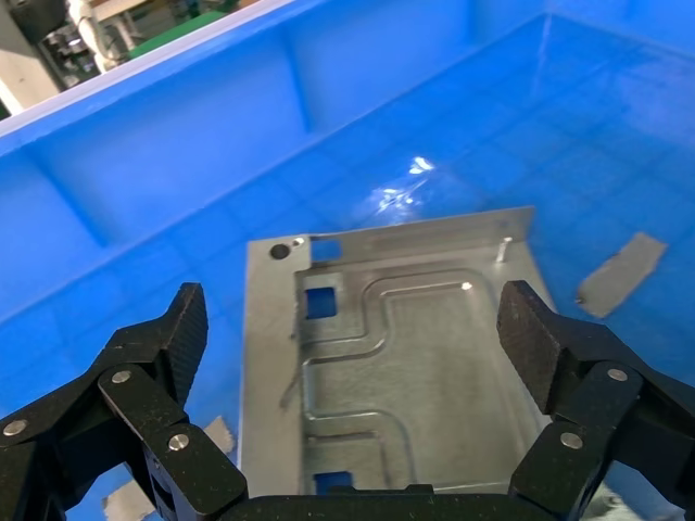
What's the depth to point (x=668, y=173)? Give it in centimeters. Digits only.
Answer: 28.1
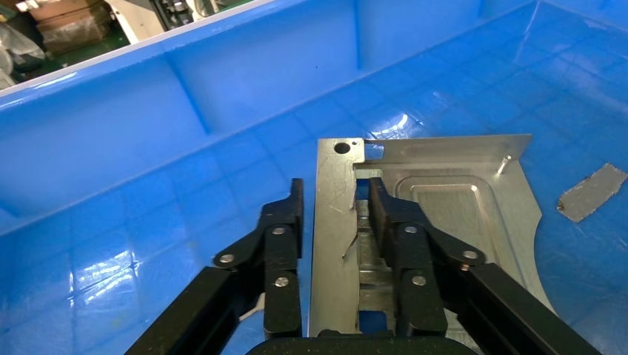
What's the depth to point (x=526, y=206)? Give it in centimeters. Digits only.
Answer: 20.2
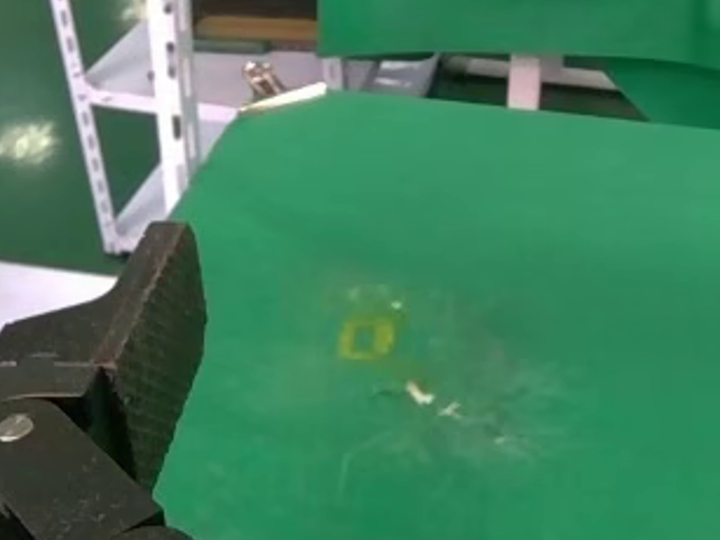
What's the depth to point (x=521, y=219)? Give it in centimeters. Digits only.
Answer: 67.6
